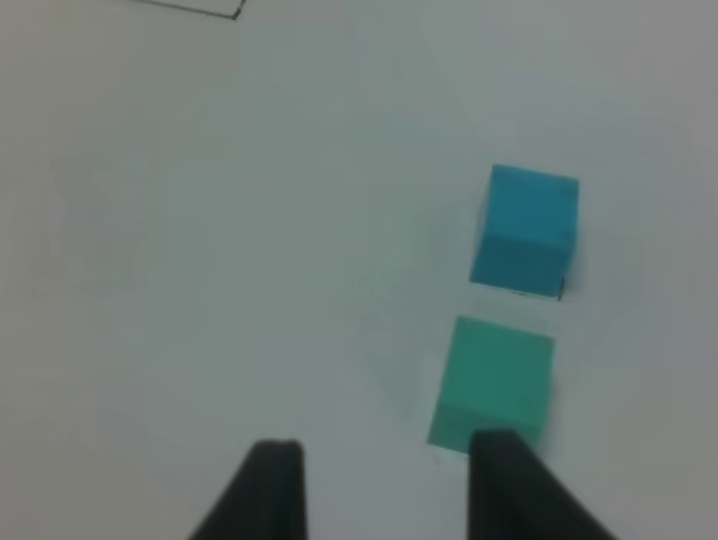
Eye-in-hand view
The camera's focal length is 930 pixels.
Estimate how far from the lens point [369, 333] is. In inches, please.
16.2 in
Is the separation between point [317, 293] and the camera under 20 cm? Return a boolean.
false
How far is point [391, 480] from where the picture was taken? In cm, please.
37.1 cm
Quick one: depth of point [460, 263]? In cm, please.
43.9 cm
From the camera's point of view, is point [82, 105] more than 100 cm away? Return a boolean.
false
